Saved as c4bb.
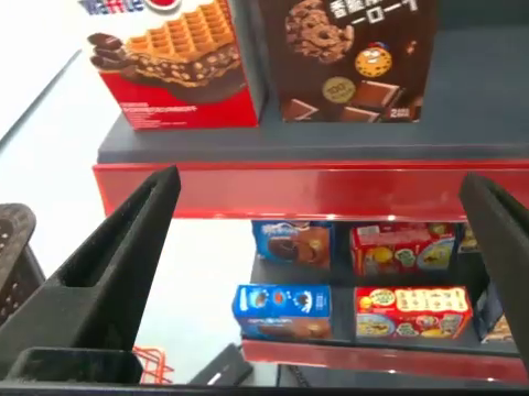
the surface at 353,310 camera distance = 20.6 in.
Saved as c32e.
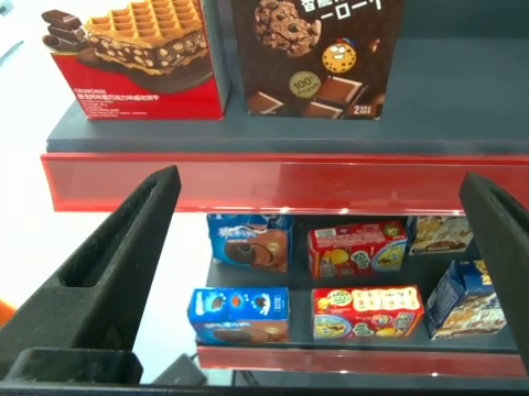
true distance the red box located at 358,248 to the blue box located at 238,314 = 7.6 in.
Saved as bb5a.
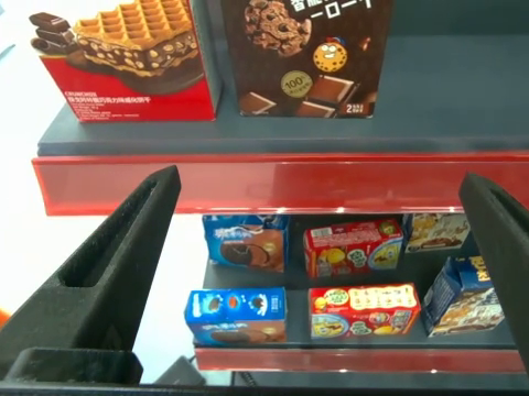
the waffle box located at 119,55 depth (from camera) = 8.4 in.
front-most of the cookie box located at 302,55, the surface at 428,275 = The cookie box located at 302,55.
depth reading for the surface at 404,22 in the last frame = 11.8 in.
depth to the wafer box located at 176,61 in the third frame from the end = 8.5 in.
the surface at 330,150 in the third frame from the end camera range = 8.6 in.
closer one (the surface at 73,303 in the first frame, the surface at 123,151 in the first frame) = The surface at 73,303 in the first frame.
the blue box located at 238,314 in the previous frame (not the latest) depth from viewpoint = 18.6 in.
